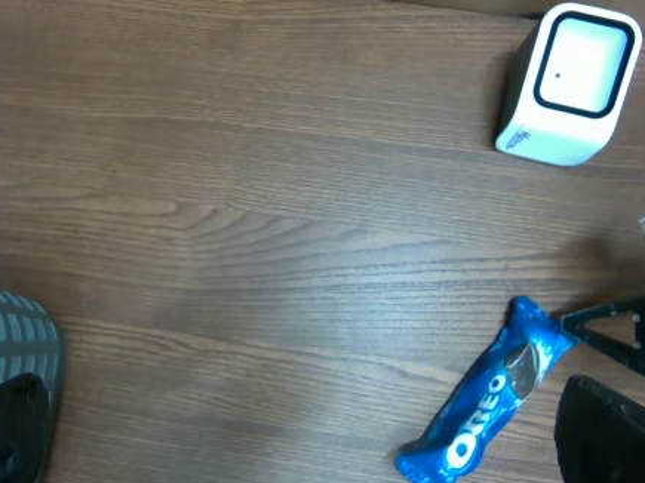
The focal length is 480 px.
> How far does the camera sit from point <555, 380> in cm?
about 45.8 centimetres
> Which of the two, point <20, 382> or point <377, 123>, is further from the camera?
point <377, 123>
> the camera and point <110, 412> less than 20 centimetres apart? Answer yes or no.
no
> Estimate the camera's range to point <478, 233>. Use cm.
about 47.7 centimetres
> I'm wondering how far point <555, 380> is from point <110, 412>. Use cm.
about 41.0 centimetres
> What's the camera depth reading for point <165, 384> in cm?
about 43.7 centimetres
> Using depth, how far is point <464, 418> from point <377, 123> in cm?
about 28.9 centimetres
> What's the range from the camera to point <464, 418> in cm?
about 42.2 centimetres
